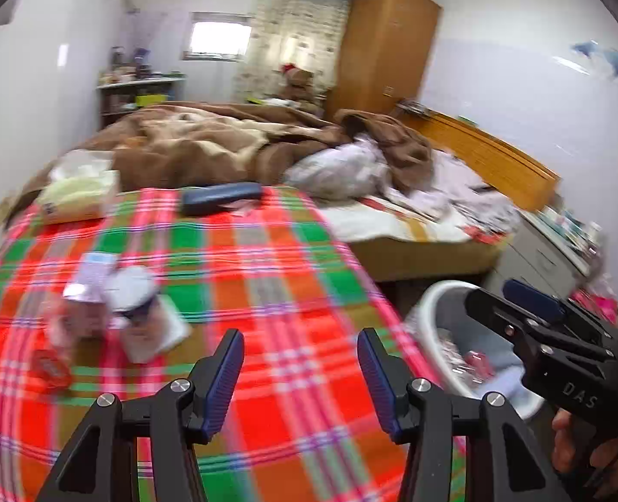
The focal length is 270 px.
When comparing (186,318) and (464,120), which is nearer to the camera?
(186,318)

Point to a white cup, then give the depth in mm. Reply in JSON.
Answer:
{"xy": [134, 295], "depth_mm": 168}

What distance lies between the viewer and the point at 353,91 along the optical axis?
1969 mm

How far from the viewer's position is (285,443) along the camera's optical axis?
16.0 centimetres

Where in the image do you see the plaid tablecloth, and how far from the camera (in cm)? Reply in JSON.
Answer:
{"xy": [263, 265], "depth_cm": 32.1}

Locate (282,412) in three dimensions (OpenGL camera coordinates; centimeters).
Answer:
(-2.0, -12.8, -18.1)

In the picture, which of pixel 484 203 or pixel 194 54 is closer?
pixel 484 203

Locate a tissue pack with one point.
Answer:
(77, 196)

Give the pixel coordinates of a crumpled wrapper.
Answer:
(54, 356)

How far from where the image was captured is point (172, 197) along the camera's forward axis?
1.314 feet

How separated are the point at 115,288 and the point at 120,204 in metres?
0.270

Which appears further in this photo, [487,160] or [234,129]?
[487,160]

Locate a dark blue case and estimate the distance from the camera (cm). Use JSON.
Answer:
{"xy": [220, 198], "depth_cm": 38.7}

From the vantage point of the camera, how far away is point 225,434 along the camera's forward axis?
0.154 meters

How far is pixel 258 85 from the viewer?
217.6 cm

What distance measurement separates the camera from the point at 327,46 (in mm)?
2054

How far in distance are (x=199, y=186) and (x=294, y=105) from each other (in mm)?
2037

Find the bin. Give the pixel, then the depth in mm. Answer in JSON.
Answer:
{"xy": [444, 299], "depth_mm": 368}

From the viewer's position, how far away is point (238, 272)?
300 millimetres

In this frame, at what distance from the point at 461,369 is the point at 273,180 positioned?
1.818ft

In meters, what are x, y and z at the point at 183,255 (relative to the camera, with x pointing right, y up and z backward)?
(-0.154, -0.004, -0.301)

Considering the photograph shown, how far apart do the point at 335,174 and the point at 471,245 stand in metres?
0.591

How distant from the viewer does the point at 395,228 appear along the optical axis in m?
0.755
